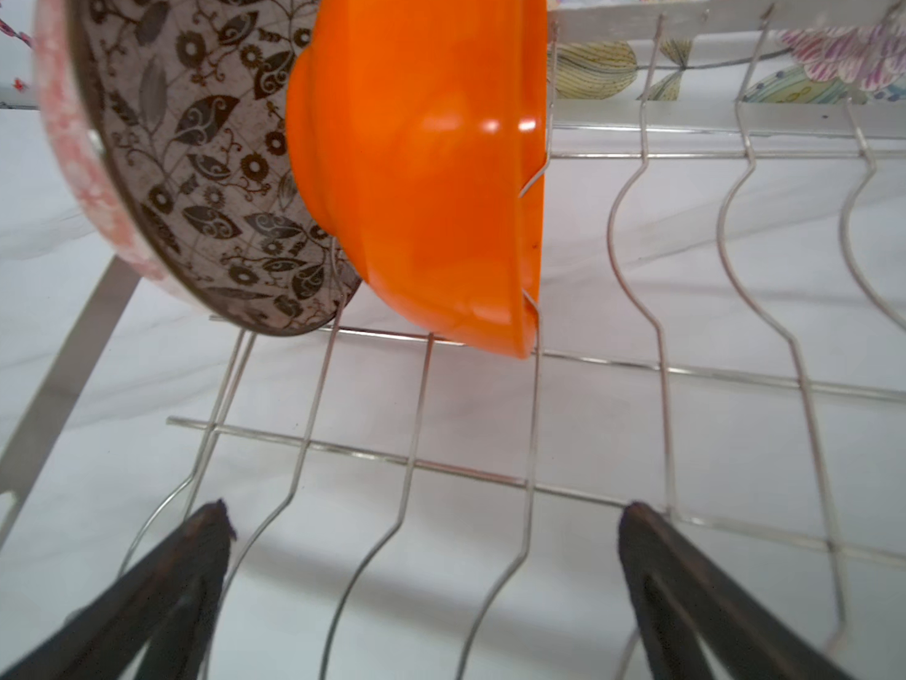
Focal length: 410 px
For alignment with the dark patterned bowl at 173,27, the direction of travel is left.
The along-axis distance from the fingertips to the orange bowl at 415,91 works out to 1.4 cm.
The alignment correction needed for the orange bowl at 415,91 in the tool frame is 0.2 cm left and 8.6 cm up.
Counting only the direction the gripper points, the dark patterned bowl at 173,27 is ahead of the jaw tips by 8.5 cm.
From the wrist cam's viewpoint, getting the tool on the dark patterned bowl at 173,27 means going up.
